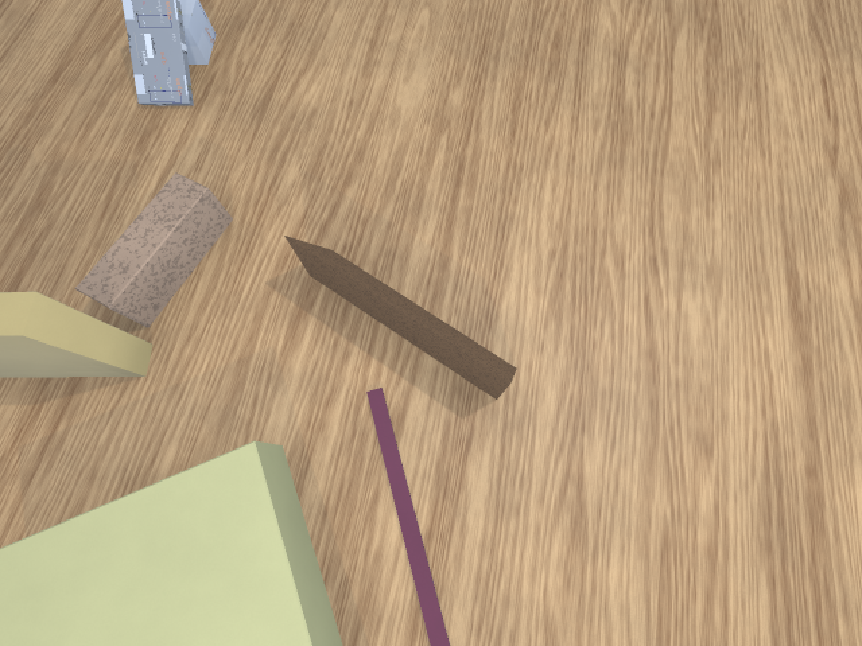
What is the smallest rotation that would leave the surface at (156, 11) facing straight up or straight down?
35°
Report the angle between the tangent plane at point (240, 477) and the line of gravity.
90°
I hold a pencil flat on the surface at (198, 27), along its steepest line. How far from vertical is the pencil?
0°
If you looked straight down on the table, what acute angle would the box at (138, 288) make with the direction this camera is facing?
29°
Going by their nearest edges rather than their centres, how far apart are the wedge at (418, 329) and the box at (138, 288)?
77 mm
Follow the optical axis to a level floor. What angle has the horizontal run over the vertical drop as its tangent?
19°
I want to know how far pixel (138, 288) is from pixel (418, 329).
182 mm
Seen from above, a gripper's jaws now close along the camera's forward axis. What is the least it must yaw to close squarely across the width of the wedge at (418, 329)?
35°
